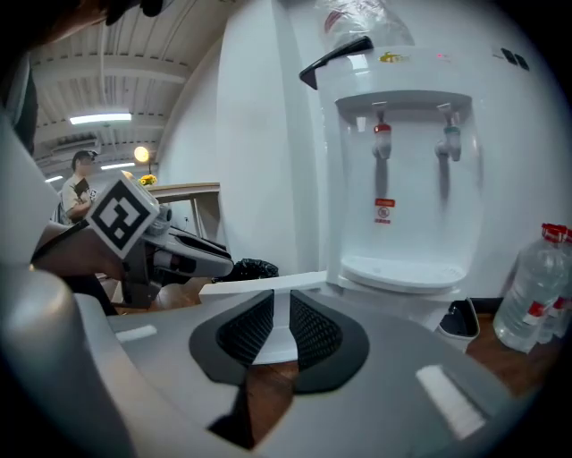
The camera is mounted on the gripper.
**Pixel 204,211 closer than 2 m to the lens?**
Yes.

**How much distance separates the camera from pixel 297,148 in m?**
I'd estimate 0.48 m.

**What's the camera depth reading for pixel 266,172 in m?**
Estimated at 0.53 m.

